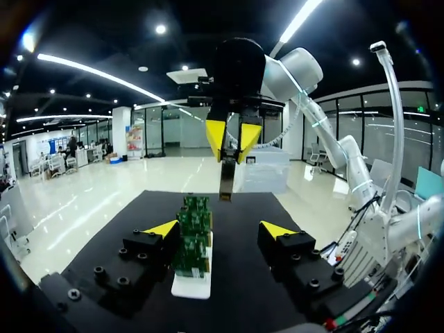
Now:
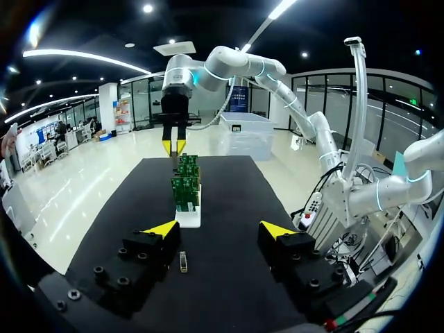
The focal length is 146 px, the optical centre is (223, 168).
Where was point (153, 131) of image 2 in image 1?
[165, 160]
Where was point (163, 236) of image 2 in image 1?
on the gripper
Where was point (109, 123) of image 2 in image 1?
[120, 147]
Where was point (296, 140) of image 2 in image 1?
[310, 170]
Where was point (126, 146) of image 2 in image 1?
[137, 172]
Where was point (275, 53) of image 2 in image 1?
hidden
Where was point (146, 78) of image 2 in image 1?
[160, 106]
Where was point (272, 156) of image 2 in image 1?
[288, 189]
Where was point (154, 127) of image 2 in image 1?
[166, 156]
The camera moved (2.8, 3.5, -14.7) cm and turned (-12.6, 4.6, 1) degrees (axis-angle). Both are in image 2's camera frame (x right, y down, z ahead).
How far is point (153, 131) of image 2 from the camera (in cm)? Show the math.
In image 1: (165, 160)
Lens distortion: too large to triangulate
Estimated depth ~ 500.4 cm
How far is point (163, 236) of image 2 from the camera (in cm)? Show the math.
In image 1: it moves with the camera, so can't triangulate
Estimated depth ~ 8.0 cm
